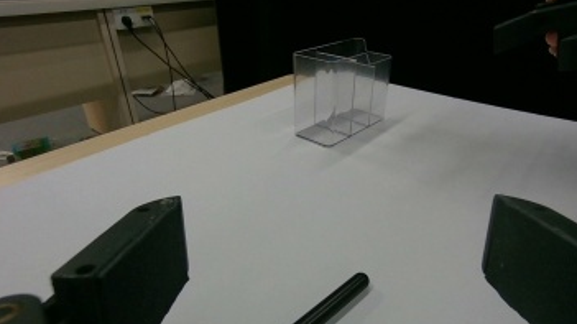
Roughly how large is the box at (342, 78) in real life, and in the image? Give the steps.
Physical span ≈ 12.6 cm
Edge pixels: (342, 41), (342, 138)
Span in the image = 138 - 41 = 97 px
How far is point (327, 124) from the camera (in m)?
0.422
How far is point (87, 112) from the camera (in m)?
1.899
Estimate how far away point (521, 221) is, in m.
0.088
